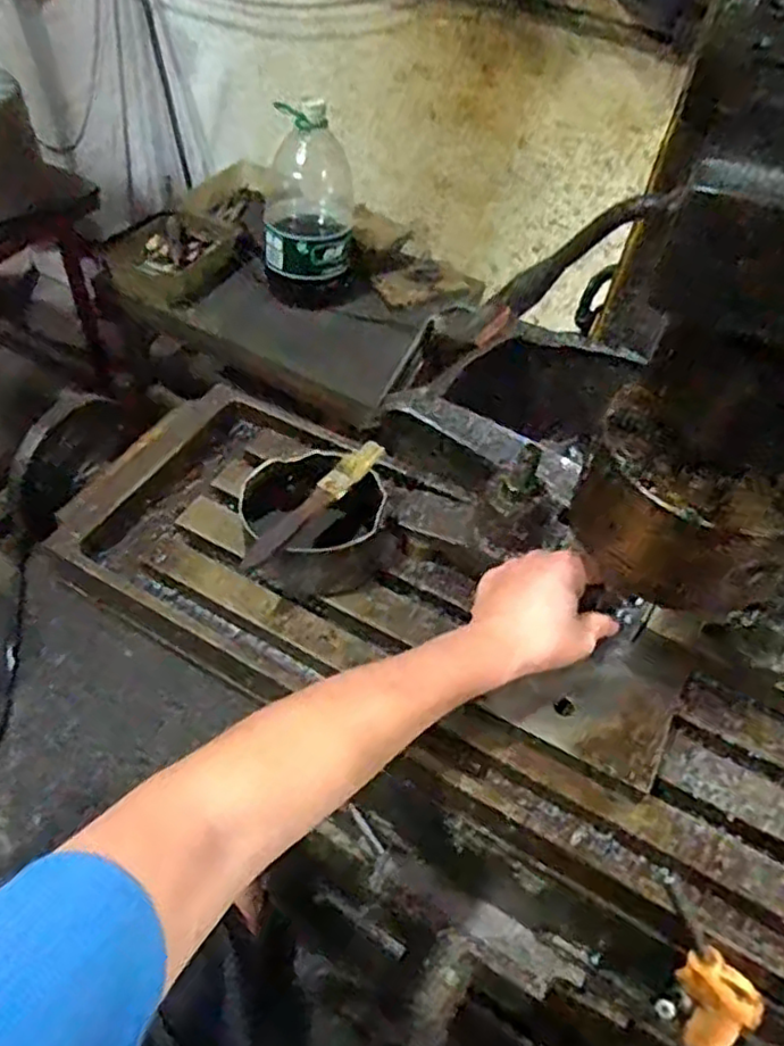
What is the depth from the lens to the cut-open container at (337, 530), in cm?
57.8
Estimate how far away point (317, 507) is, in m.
0.547
